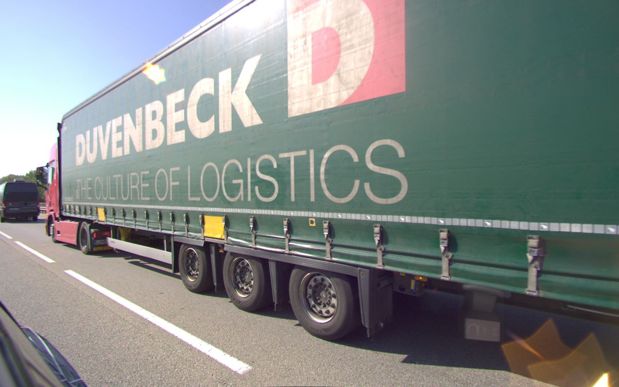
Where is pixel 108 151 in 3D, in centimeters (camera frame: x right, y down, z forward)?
(-455, -92, 744)

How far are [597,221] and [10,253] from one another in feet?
40.6

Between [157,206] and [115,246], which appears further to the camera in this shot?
[115,246]

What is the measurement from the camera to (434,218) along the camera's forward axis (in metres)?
2.45

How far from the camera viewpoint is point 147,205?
236 inches

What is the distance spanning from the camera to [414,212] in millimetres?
2560

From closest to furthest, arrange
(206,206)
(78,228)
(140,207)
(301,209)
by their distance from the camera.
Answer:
(301,209) < (206,206) < (140,207) < (78,228)

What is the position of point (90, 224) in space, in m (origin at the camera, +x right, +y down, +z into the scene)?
(-5.62, 0.83, 8.44)

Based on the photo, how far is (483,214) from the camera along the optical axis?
223 centimetres

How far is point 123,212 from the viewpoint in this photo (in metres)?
6.53

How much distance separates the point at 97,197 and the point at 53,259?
2.05 metres

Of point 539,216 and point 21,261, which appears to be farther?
point 21,261

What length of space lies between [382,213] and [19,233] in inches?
736

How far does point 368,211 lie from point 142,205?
4.92 m

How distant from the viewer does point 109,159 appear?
286 inches

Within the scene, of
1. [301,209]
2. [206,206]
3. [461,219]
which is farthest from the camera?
[206,206]

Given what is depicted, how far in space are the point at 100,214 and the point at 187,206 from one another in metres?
4.39

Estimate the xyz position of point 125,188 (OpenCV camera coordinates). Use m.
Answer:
(-3.70, -0.08, 6.66)

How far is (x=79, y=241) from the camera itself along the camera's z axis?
906cm

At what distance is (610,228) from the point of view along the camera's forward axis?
1.86 meters

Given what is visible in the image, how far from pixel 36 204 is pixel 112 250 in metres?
19.7

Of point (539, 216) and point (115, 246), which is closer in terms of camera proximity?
point (539, 216)

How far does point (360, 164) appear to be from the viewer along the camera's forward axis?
2.97m
